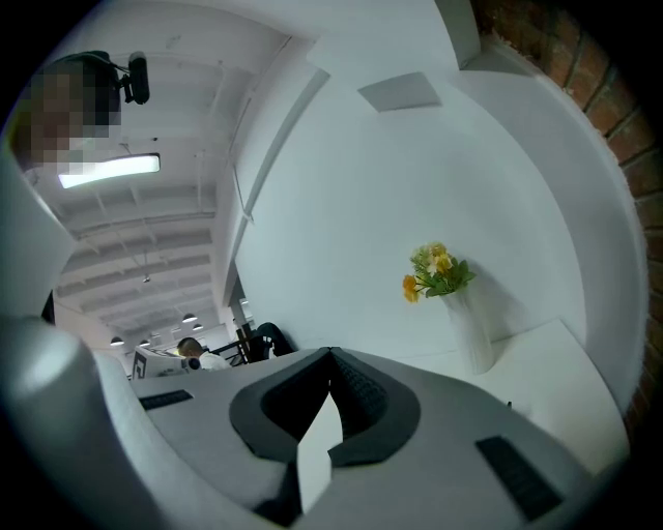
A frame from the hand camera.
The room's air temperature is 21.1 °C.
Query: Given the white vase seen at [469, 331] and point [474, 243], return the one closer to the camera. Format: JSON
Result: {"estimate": "white vase seen at [469, 331]"}
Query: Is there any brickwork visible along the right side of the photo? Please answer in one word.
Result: Yes
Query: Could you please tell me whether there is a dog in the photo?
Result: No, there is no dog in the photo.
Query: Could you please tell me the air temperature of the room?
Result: 21.1 °C
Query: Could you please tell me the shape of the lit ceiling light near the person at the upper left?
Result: Long and rectangular
